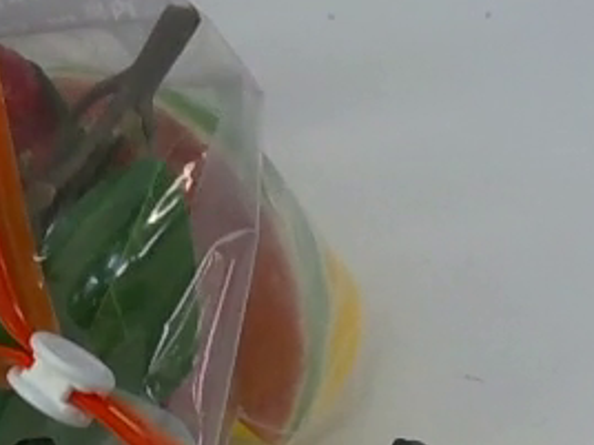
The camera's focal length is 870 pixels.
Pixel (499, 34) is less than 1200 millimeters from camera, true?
yes

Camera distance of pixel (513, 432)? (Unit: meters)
0.358

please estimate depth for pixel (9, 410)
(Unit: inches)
6.1

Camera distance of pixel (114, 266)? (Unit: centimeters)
16.1

